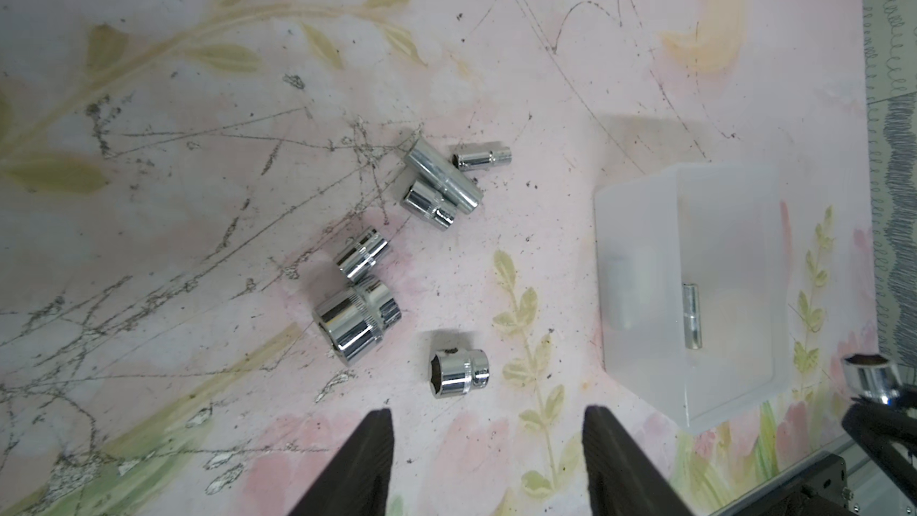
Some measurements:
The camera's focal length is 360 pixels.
A horizontal line sweeps up the photo from the bottom edge. Which of the stubby socket at (367, 247) or the shiny steel socket at (460, 370) does it touch first?
a) the shiny steel socket
b) the stubby socket
-> a) the shiny steel socket
If a tool sits on the left side of the stubby socket at (367, 247) in the camera's view and pushes it sideways, will the stubby socket at (367, 247) move away from the gripper?
a) yes
b) no
-> b) no
If the gripper pushed the stubby socket at (367, 247) sideways away from itself, which way would the stubby socket at (367, 247) slide, right or left, from the camera's view?
a) right
b) left
-> b) left
